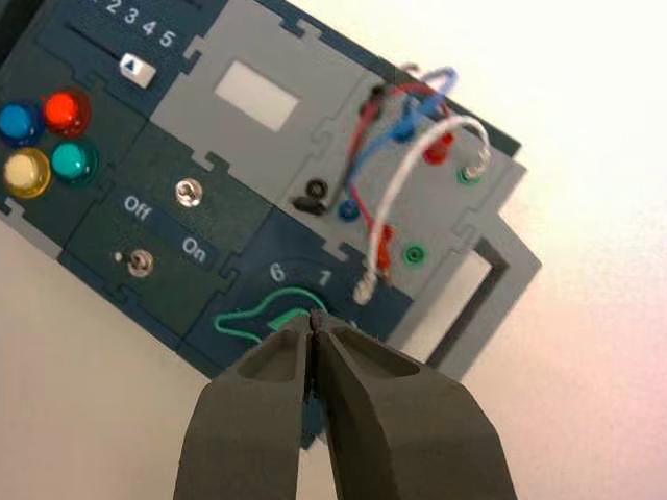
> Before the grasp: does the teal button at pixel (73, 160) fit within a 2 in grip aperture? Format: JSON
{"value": true}
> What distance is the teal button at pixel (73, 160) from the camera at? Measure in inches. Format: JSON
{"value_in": 11.0}
